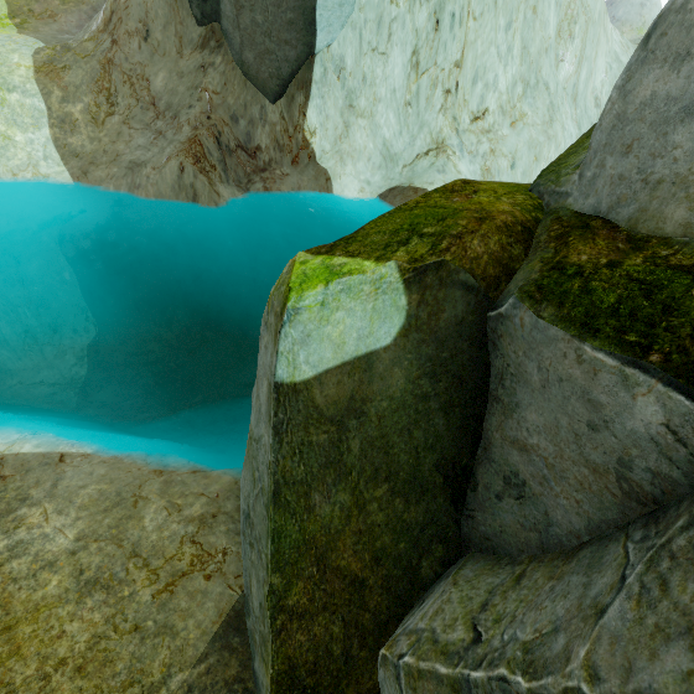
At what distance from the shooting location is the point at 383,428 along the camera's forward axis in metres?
4.41

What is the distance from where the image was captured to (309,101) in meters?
17.5

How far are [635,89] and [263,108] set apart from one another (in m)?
16.9

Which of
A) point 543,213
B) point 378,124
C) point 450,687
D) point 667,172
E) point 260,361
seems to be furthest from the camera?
point 378,124

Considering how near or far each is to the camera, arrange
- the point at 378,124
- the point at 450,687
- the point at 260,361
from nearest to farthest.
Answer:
1. the point at 450,687
2. the point at 260,361
3. the point at 378,124

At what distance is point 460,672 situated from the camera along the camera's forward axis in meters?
2.68

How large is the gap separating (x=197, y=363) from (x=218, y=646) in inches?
492

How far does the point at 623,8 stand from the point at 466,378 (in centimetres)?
6527

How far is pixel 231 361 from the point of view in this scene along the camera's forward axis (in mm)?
17082

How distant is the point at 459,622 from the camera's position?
3.12 meters

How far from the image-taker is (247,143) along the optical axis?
57.1 ft

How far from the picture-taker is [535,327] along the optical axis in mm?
3172

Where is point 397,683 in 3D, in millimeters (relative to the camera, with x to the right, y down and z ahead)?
(410, 2749, 3141)

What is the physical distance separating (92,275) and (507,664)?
1842cm

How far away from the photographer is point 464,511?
4.21 metres

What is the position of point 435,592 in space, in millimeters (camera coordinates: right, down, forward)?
(860, 2390, 3765)

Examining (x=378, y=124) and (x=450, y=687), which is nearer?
(x=450, y=687)

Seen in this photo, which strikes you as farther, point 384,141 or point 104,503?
point 384,141

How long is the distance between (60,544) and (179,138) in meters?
15.2

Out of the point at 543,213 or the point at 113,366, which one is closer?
the point at 543,213

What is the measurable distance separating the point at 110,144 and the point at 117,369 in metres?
9.40

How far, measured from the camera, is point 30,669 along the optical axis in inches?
208

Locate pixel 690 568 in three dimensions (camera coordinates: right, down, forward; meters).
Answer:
(1.67, 1.07, 1.89)
